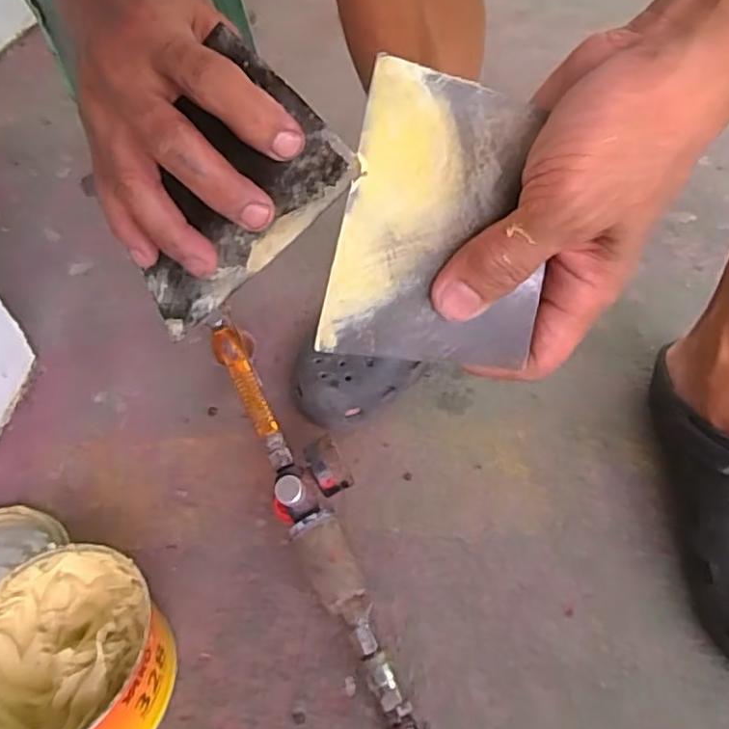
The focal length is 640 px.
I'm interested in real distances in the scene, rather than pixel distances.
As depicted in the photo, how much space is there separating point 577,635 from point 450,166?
0.37 meters

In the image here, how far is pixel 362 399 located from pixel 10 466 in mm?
327

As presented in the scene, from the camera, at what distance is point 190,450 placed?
1.974 ft

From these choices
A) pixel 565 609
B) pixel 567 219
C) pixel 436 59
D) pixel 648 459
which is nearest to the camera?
pixel 567 219

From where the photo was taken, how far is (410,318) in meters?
0.27

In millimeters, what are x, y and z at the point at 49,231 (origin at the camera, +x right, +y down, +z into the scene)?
(-422, -182, 826)

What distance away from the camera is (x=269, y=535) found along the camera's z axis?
549mm

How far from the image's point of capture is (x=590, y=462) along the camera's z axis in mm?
572

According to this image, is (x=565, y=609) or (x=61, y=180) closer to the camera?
(x=565, y=609)

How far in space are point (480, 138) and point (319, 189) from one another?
0.07 m

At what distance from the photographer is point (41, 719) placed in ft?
1.51

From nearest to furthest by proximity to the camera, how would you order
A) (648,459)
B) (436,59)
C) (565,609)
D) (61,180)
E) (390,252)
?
(390,252), (436,59), (565,609), (648,459), (61,180)

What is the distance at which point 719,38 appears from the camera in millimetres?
206

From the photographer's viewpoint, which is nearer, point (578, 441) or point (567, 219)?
point (567, 219)

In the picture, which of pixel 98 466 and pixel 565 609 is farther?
pixel 98 466

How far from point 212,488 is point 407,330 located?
1.186 ft

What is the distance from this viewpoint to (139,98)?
0.836 feet

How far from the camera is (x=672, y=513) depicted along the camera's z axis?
0.53m

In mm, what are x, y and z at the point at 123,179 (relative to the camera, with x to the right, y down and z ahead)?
(-109, -85, 277)

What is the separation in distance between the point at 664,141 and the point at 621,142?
0.01m

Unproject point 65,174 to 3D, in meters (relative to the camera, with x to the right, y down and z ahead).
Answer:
(-0.468, -0.302, 0.949)

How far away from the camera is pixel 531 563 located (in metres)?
0.52

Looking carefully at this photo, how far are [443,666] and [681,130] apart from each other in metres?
0.39
